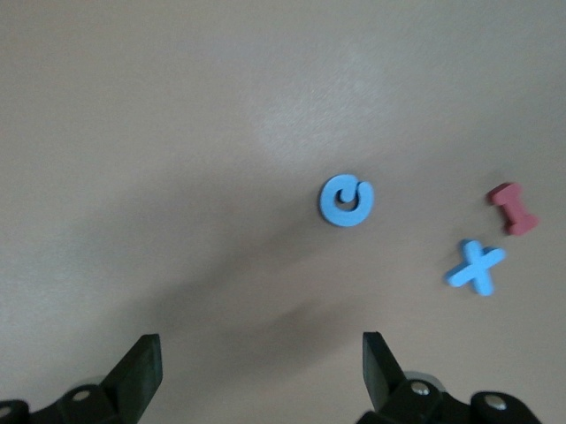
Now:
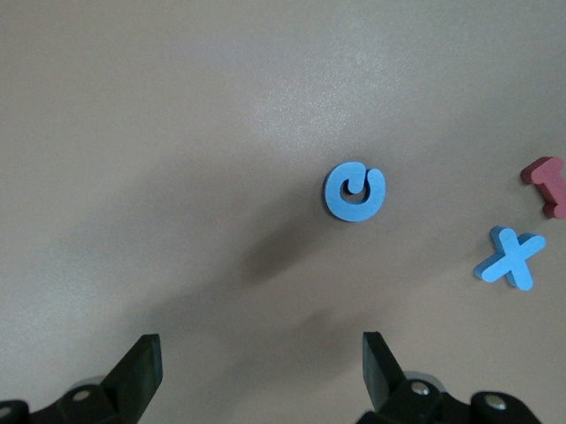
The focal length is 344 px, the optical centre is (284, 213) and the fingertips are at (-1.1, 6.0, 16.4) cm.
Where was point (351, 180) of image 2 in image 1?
[343, 190]
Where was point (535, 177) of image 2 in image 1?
[498, 199]
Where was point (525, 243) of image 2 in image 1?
[488, 254]
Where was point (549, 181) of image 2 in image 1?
[509, 203]
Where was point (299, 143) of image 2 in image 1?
[301, 155]
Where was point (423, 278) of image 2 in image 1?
[399, 280]
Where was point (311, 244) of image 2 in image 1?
[305, 244]
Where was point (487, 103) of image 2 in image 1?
[463, 134]
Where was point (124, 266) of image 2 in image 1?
[124, 264]
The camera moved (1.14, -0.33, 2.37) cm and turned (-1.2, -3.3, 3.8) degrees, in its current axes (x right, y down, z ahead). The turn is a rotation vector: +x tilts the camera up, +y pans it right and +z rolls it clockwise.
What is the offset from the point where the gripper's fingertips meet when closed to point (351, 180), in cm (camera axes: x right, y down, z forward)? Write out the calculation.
Match in image 1: (343, 190)
Lens distortion: small
Without the rotation = (343, 190) rotated by (1.2, 3.3, -3.8) degrees = (362, 178)
Parallax in x = 362 − 351 = 11 px
Pixels from centre = 362 − 284 = 78 px
Depth = (focal length × move right − pixels from centre × move ahead) ÷ parallax = (344 × 1.14 − 78 × 2.37) ÷ 11 = (392.16 − 184.86) ÷ 11 = 207.3 ÷ 11 = 18.8 cm
Right of the camera = (x − centre x) × depth ÷ focal length = (351 − 284) × 18.8 ÷ 344 = 3.7 cm
Down from the camera = (y − centre y) × depth ÷ focal length = (180 − 213) × 18.8 ÷ 344 = -1.8 cm
From the fingertips = (right, down, depth) − fingertips = (3.7, -1.8, 18.8) − (-1.1, 6.0, 16.4) = (4.8, -7.8, 2.4) cm
Between the fingers? no
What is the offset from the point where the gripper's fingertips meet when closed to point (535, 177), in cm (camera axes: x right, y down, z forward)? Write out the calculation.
Match in image 1: (498, 199)
Lens distortion: small
Without the rotation = (498, 199) rotated by (1.2, 3.3, -3.8) degrees = (525, 176)
Parallax in x = 525 − 535 = -10 px
Pixels from centre = 525 − 284 = 241 px
Depth = (focal length × move right − pixels from centre × move ahead) ÷ parallax = (344 × 1.14 − 241 × 2.37) ÷ (-10) = (392.16 − 571.17) ÷ (-10) = -179.01 ÷ (-10) = 17.9 cm
Right of the camera = (x − centre x) × depth ÷ focal length = (535 − 284) × 17.9 ÷ 344 = 13.1 cm
Down from the camera = (y − centre y) × depth ÷ focal length = (177 − 213) × 17.9 ÷ 344 = -1.9 cm
From the fingertips = (right, down, depth) − fingertips = (13.1, -1.9, 17.9) − (-1.1, 6.0, 16.4) = (14.2, -7.9, 1.5) cm
Between the fingers? no
